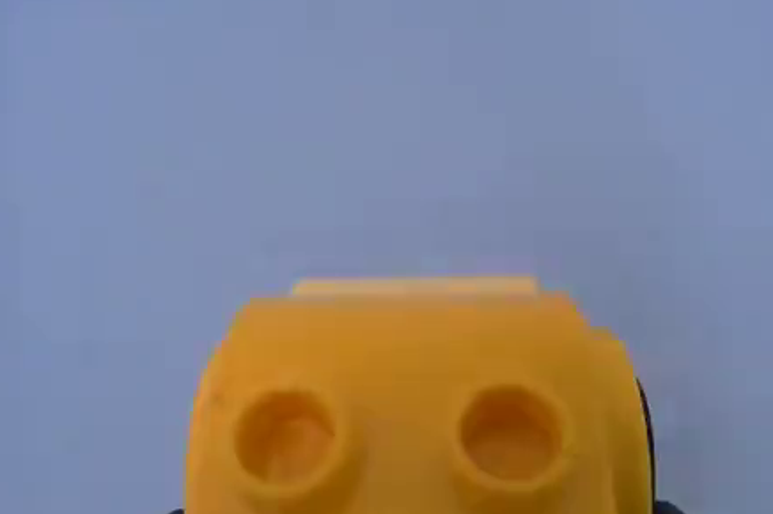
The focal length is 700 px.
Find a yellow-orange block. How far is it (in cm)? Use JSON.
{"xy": [405, 479], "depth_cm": 6.5}
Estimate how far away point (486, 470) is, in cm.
6.7
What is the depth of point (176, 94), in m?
0.179
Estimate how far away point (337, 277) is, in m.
0.161
